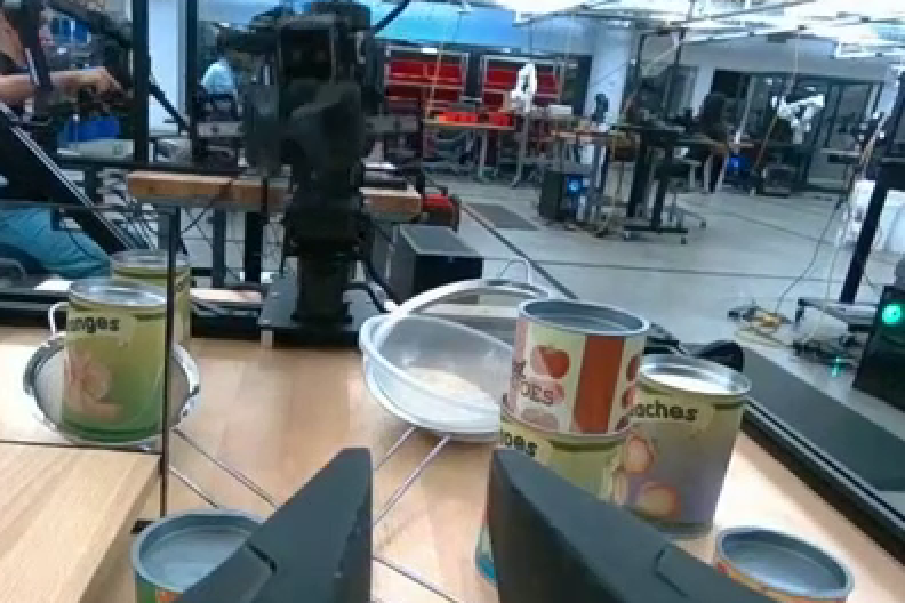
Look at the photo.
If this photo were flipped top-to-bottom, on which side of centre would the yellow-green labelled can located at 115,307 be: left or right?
left
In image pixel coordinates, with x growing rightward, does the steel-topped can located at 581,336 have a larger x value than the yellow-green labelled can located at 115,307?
yes
